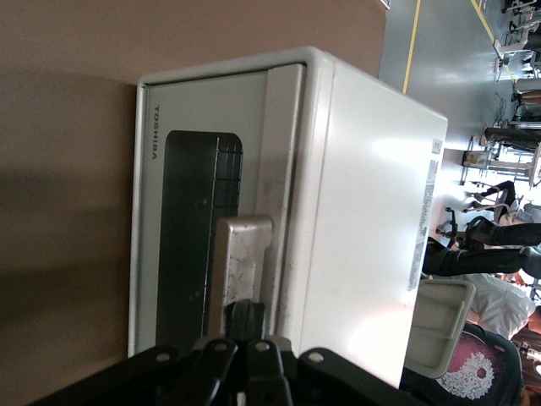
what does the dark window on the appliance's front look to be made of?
glass, by the look of it
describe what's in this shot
A white Toshiba countertop oven appears sideways on a brown surface, with a black gripper by its front and people and chairs in the background.
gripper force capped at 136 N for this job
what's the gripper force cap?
136 N
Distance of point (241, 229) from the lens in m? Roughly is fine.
It's roughly 0.15 m from the lens.
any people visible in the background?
yes, a few
